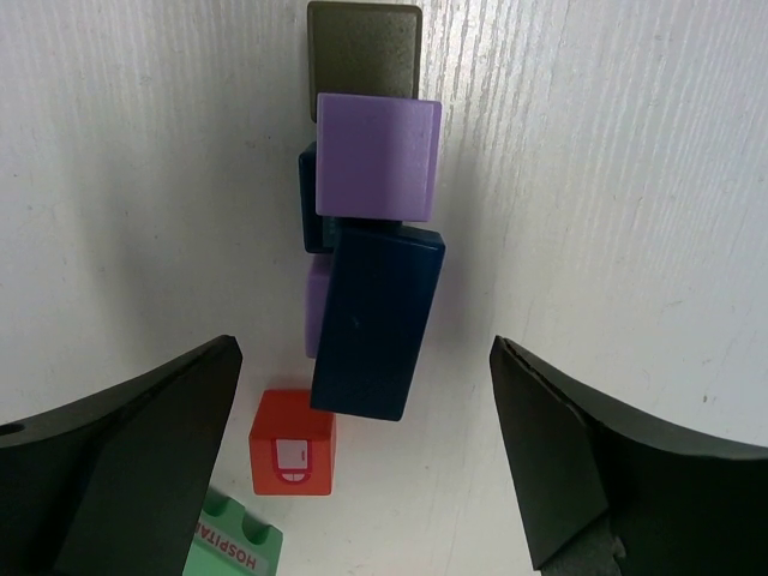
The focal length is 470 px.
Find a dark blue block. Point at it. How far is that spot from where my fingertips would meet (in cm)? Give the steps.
Where the fingertips would meet: pixel (364, 347), depth ≈ 14.9 cm
Dark blue block: pixel (385, 273), depth ≈ 12.8 cm
Forward = object depth − fingertip depth = 12.8 − 14.9 = -2.1 cm
Right of the fingertips ≈ 0.7 cm
Down from the fingertips ≈ -2.3 cm
Straight-line distance = √(forward² + right² + down²) = √((-2.1)² + 0.7² + (-2.3)²) = 3.2 cm
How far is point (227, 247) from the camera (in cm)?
17.0
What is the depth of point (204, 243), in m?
0.17
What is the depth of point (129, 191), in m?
0.16
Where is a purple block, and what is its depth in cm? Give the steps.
Location: (377, 143)
Edge pixels: (372, 217), (380, 98)
Size in pixels = √((380 − 372)² + (217 − 98)²) = 119 px
True size ≈ 2.9 cm
Depth = focal length × true size / size in pixels = 470 × 2.9 / 119 = 11.5 cm
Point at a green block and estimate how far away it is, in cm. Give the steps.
Location: (364, 45)
Edge pixels: (310, 61), (419, 61)
Size in pixels = 419 − 310 = 109 px
True size ≈ 2.8 cm
Depth = focal length × true size / size in pixels = 470 × 2.8 / 109 = 12.1 cm
